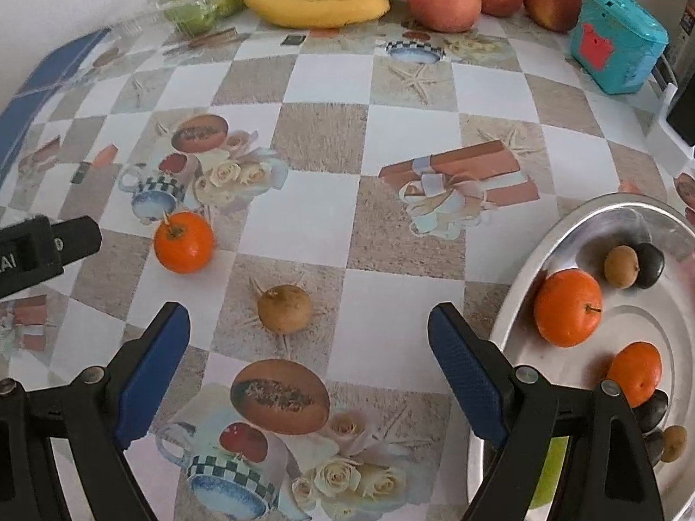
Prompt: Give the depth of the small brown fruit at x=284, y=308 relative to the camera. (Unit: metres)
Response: Its depth is about 0.154 metres.

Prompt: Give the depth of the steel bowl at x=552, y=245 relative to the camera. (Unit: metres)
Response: Its depth is about 0.130 metres.

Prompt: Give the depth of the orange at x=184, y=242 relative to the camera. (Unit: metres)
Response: Its depth is about 0.176 metres.

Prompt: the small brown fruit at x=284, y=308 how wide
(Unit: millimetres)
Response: I'd estimate 28 millimetres.

